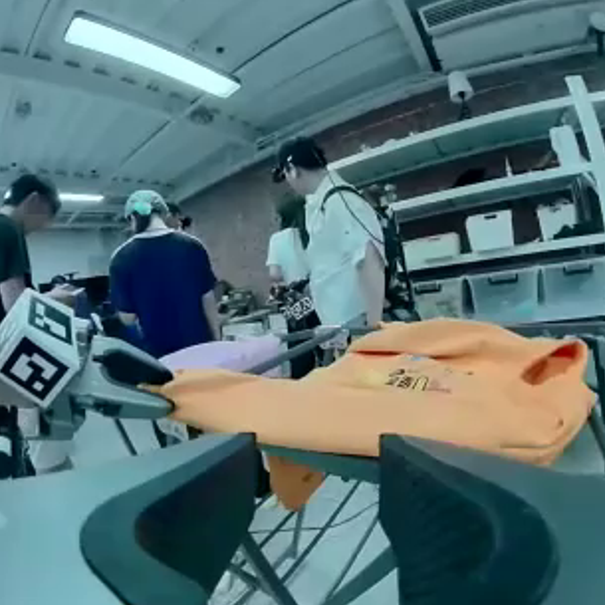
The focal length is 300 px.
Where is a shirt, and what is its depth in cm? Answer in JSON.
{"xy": [161, 270], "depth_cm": 111.6}
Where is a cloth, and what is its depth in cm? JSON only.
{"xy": [465, 383], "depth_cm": 33.0}
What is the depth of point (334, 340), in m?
0.692
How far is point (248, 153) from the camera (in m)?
3.304
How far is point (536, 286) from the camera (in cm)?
147.4
